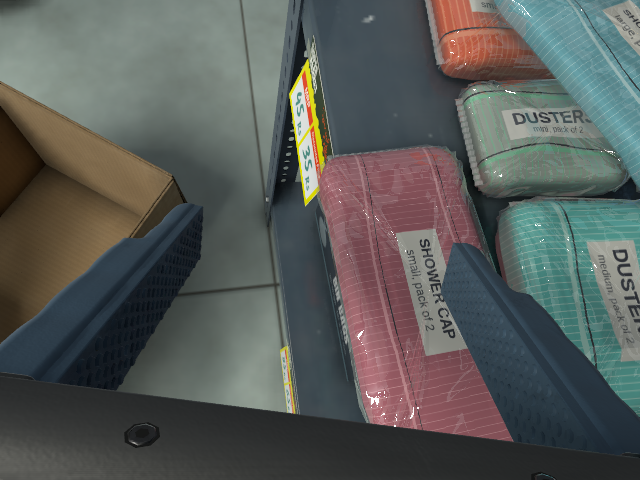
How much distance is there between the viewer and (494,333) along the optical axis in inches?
5.91

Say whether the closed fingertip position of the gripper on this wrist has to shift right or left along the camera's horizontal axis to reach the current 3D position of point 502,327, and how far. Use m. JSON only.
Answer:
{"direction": "right", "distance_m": 0.053}

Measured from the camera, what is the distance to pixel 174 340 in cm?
75.5

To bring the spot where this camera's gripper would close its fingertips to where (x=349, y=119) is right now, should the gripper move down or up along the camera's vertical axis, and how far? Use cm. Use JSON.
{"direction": "up", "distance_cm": 8.7}

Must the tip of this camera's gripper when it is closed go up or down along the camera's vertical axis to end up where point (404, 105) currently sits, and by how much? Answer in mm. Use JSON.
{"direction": "up", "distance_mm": 100}

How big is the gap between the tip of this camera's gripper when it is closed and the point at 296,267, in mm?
526

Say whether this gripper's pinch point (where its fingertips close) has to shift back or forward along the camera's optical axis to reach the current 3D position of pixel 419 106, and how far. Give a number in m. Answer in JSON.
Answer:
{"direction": "forward", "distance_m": 0.141}

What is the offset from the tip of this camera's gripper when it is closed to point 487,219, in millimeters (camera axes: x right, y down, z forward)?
(110, -18, 119)

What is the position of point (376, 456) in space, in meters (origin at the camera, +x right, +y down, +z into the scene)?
(0.008, 0.032, 0.071)

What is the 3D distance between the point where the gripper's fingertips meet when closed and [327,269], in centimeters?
51.6

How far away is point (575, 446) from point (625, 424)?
0.012 m

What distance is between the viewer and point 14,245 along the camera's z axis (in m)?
0.761

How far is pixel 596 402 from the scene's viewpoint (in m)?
0.110

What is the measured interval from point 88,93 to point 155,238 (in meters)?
0.839

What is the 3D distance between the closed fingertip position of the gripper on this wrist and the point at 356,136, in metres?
0.147

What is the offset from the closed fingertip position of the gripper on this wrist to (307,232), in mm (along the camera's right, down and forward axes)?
(-22, -16, 545)

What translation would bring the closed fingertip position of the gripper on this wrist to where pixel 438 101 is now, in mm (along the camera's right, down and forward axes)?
(83, -104, 145)

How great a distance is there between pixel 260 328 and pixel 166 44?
0.572 metres

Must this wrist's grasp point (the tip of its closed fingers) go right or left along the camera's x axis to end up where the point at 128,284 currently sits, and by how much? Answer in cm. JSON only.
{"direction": "left", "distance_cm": 5.4}

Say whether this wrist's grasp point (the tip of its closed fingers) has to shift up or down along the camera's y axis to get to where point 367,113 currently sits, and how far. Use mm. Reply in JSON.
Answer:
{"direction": "up", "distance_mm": 92}
